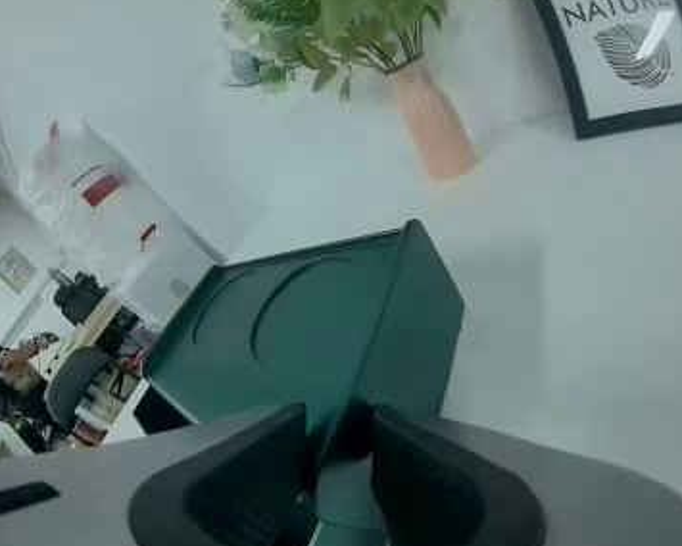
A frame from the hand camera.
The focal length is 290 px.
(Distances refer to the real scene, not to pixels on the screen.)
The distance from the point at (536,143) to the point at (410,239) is 24.1 centimetres.
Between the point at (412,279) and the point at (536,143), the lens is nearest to the point at (412,279).
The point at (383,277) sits 14.6 centimetres from the camera.
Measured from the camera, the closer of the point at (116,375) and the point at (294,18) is the point at (294,18).
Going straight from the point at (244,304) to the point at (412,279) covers 12.5 centimetres.
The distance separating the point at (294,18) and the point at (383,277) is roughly 21.1 centimetres.
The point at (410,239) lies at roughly 14.5 centimetres from the camera.
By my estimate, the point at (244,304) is 20.6 centimetres from the camera.
